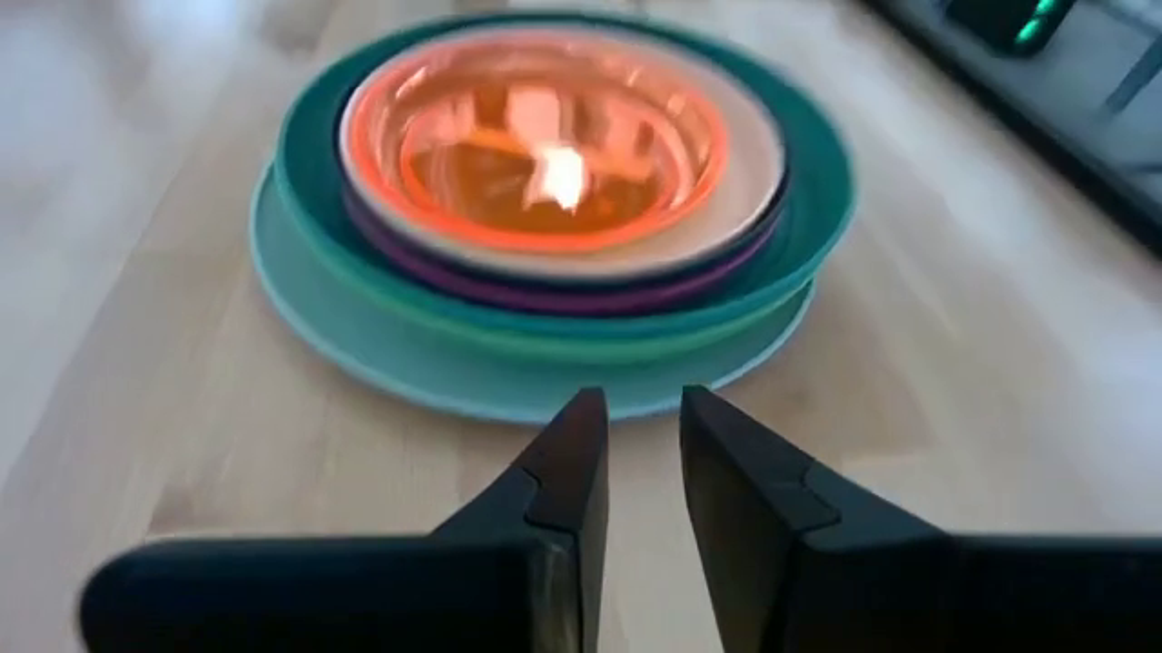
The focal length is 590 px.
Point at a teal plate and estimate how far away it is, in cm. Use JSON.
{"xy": [309, 173], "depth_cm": 23.2}
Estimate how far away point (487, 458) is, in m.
0.20
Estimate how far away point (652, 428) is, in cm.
21.9
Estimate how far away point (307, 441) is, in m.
0.20
